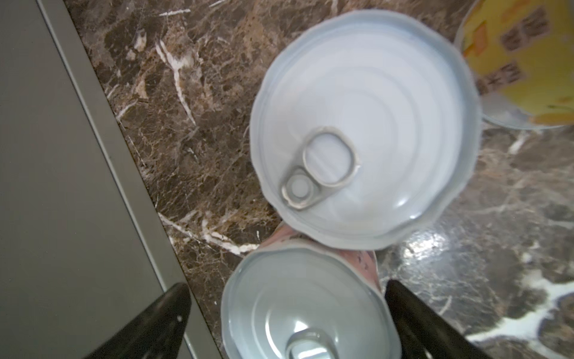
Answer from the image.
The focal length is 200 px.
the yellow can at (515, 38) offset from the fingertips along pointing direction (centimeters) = 2.1
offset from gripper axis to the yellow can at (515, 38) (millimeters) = 81 right, then 97 up
